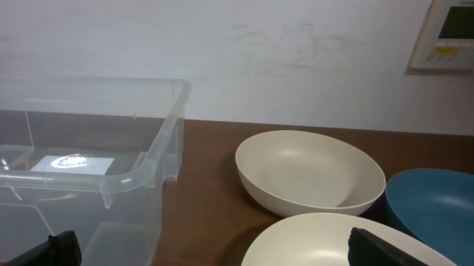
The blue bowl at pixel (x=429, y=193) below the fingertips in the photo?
Nope

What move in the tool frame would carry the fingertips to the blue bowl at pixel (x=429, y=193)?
Right 30.4 centimetres, then down 13.8 centimetres, then forward 23.6 centimetres

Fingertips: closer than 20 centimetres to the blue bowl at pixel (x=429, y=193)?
Nope

